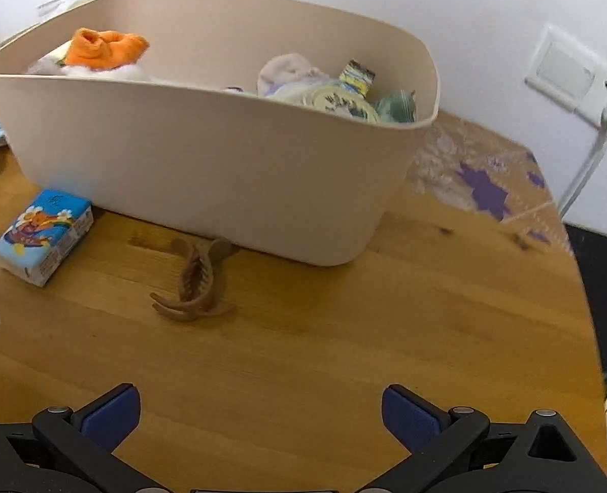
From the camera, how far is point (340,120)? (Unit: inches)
5.8 inches.
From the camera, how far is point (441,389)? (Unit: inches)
8.2 inches.
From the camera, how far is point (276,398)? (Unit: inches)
7.4 inches.
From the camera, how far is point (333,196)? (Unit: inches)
7.4 inches.
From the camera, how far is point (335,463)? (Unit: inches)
6.7 inches.
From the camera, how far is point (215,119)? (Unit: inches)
6.2 inches.
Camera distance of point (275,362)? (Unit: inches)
7.9 inches.
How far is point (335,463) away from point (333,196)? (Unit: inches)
5.3 inches.
